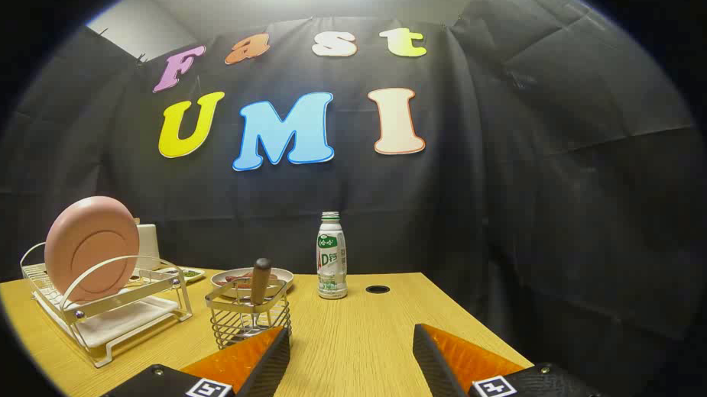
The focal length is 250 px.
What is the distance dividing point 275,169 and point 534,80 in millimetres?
874

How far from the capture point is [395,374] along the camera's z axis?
7.74 inches

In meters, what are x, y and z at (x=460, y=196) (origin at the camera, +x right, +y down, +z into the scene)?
(0.351, -0.015, 0.773)

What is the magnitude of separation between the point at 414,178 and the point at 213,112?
0.79 metres

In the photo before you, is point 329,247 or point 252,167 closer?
point 329,247

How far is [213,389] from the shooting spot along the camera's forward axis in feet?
0.17

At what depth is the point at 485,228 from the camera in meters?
0.74

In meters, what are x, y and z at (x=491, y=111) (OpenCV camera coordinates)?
(0.472, -0.368, 0.729)

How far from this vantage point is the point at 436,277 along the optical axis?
734 millimetres

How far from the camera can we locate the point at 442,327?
31.2cm

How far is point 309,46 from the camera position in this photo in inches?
35.11

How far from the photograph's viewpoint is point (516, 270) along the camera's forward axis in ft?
1.92

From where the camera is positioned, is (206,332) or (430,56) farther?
(430,56)

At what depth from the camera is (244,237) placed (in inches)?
28.59

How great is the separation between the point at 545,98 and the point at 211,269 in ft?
3.88

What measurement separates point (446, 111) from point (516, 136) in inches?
11.40

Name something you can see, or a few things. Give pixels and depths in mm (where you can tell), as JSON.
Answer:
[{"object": "pink plate", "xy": [92, 249]}, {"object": "bottle", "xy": [331, 256], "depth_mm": 477}, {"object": "dish rack", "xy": [107, 305]}, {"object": "spoon", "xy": [258, 282]}, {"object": "wire basket", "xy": [249, 316]}]

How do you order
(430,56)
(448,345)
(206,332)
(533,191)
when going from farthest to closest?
(430,56)
(533,191)
(206,332)
(448,345)
